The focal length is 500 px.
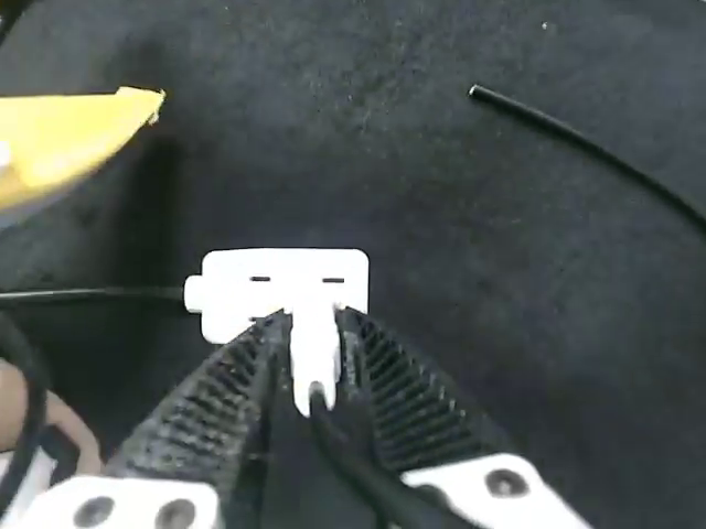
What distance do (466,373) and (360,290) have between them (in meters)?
0.042

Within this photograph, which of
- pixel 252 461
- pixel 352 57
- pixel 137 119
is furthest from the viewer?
pixel 352 57

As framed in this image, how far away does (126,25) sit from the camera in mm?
168

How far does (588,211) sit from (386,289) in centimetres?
6.6

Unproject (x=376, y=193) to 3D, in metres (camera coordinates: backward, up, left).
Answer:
(-0.159, 0.020, -0.010)

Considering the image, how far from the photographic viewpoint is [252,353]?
0.373ft

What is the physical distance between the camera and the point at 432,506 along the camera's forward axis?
7.3cm

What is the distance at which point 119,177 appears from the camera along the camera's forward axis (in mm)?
167

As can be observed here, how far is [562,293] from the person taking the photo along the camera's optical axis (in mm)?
154

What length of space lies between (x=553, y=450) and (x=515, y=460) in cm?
8.4

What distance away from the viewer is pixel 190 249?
0.165 metres

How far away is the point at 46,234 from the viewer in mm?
169

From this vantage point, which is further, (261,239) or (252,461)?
(261,239)

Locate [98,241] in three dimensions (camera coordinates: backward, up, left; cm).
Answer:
(-16.7, 0.5, 8.3)

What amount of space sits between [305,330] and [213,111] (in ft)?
0.273

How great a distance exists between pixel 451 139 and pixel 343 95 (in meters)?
0.037

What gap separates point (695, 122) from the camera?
0.152 meters

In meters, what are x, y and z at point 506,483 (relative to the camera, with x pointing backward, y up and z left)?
(-0.079, -0.035, -0.025)

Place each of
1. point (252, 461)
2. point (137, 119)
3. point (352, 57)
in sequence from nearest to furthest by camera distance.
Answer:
point (252, 461) → point (137, 119) → point (352, 57)

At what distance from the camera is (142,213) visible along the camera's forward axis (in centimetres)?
16.6

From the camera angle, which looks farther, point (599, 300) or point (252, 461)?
point (599, 300)

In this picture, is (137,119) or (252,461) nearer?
(252,461)

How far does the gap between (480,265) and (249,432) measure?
0.093 metres
